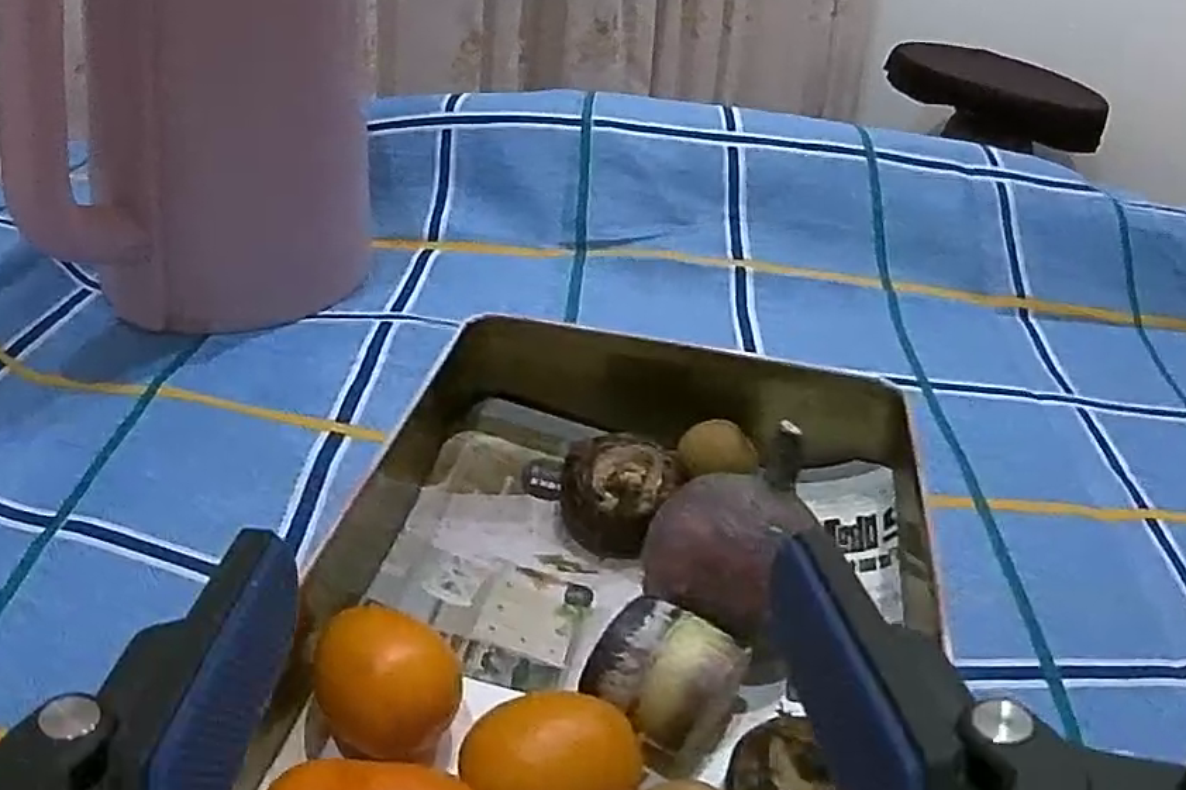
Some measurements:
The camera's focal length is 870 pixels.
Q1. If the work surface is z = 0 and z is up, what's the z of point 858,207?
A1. It's 32 millimeters up.

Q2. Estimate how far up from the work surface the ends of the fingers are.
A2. I'd estimate 92 millimeters.

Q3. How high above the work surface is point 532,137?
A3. It's 42 millimeters up.

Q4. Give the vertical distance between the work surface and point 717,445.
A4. It's 21 millimeters up.

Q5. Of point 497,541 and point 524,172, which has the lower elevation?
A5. It's point 497,541.

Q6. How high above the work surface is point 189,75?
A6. It's 108 millimeters up.

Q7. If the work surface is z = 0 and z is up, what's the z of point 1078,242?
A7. Its height is 35 millimeters.

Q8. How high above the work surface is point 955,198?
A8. It's 42 millimeters up.

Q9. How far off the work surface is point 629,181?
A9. Its height is 30 millimeters.

